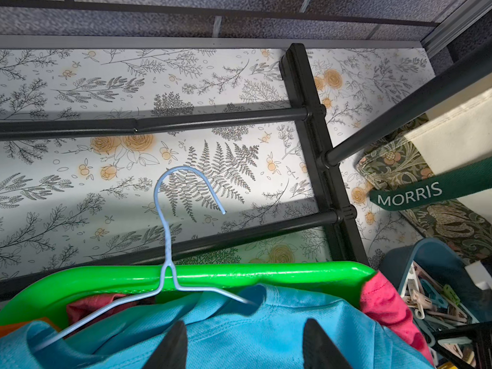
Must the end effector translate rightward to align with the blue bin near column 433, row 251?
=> Yes
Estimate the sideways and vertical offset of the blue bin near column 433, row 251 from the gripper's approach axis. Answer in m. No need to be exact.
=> Right by 0.29 m; down by 0.15 m
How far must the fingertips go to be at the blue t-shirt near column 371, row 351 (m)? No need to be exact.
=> Approx. 0.19 m
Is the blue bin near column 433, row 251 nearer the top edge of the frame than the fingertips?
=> Yes
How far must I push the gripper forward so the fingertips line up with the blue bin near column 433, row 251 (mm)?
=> Approx. 224 mm
